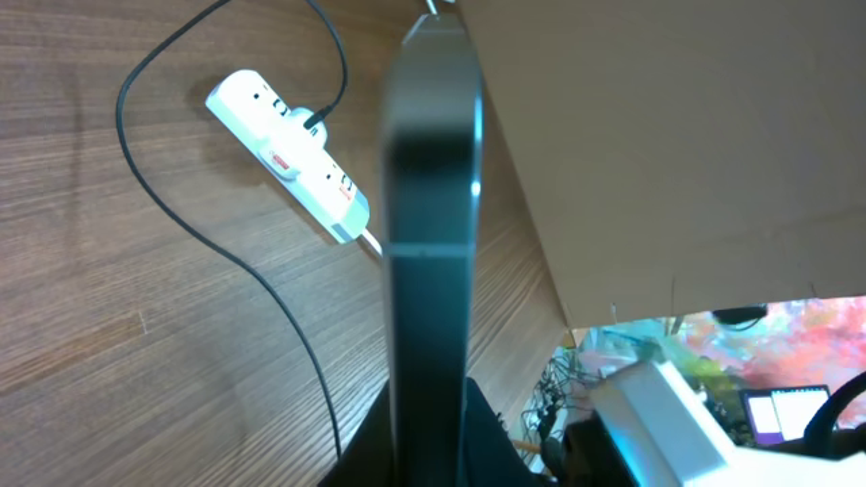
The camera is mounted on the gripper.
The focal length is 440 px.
The socket seen at column 291, row 150 stays where it is. Does the phone seen at column 433, row 191 need to be moved left or right to reach it?
left
I need to know whether the socket seen at column 291, row 150 is too wide for fingers that open to 0.1 m. Is it?
No
Depth from the camera, the phone seen at column 433, row 191 as reference: is the socket seen at column 291, row 150 farther or closer?
farther
